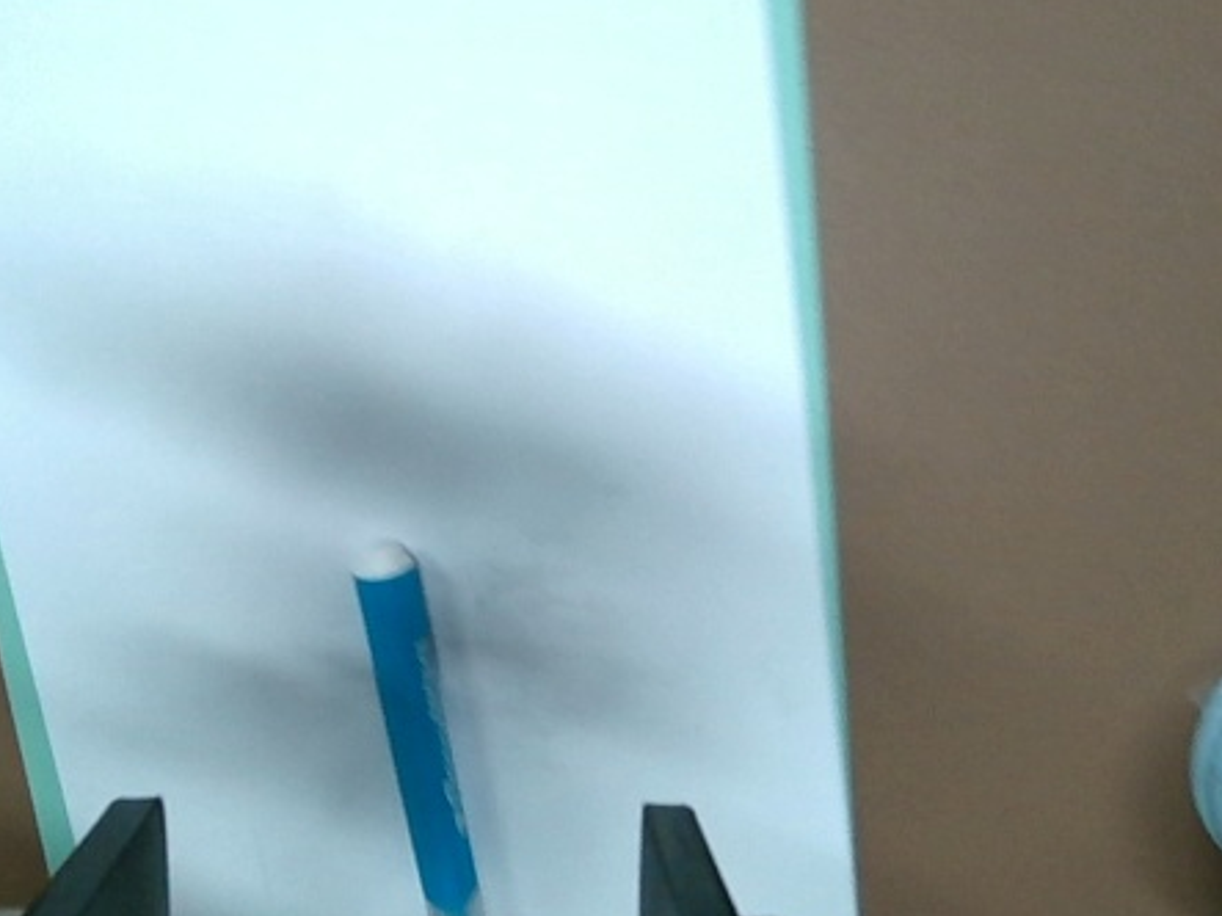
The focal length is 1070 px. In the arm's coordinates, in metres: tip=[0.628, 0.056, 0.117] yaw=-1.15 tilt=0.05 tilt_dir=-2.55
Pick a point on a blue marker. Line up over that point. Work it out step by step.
Blue marker: pixel (393, 594)
Spot straight below the gripper: (430, 625)
Gap right in the picture: about -0.009 m
Gap up in the picture: about 0.009 m
Picture right, in the arm's axes = (cos(yaw), sin(yaw)) = (cos(-1.15), sin(-1.15)) = (0.408, -0.913)
Picture up, in the arm's axes = (-sin(yaw), cos(yaw)) = (0.913, 0.408)
Move = gap right * picture right + gap up * picture up = -0.009 * (0.408, -0.913) + 0.009 * (0.913, 0.408) = (0.005, 0.012) m
New position = tip + move = (0.628, 0.056) + (0.005, 0.012) = (0.633, 0.068) m
Length of the move = sqrt(0.005^2 + 0.012^2) = 0.013 m
Lined up before moving (within 0.02 m)? 0.013 < 0.02, so yes
